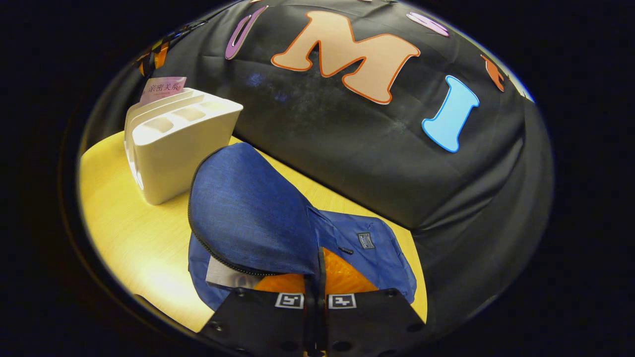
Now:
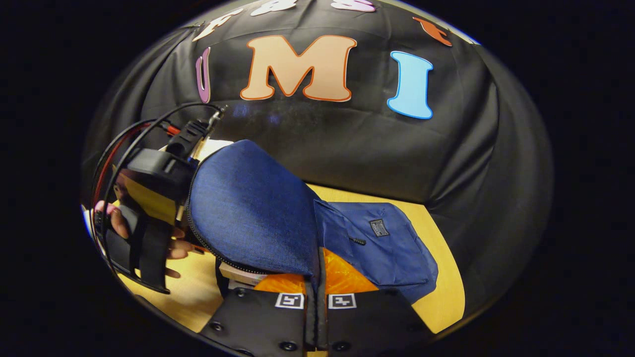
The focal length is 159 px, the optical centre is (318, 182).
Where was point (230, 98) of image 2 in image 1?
[258, 60]
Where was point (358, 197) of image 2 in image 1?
[350, 207]
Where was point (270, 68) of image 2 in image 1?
[318, 43]
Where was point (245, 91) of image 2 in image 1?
[279, 57]
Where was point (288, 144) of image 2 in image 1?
[301, 128]
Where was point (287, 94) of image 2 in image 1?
[324, 74]
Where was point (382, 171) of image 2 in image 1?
[386, 188]
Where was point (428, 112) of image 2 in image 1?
[455, 145]
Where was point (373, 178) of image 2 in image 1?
[374, 192]
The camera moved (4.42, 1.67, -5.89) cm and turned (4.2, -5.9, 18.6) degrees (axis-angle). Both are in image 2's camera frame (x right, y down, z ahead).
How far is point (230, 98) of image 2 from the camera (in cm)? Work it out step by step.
In image 1: (258, 60)
Lens distortion: too large to triangulate
Depth ≈ 43.0 cm
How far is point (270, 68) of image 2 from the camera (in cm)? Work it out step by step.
In image 1: (318, 43)
Lens distortion: too large to triangulate
Depth ≈ 35.7 cm
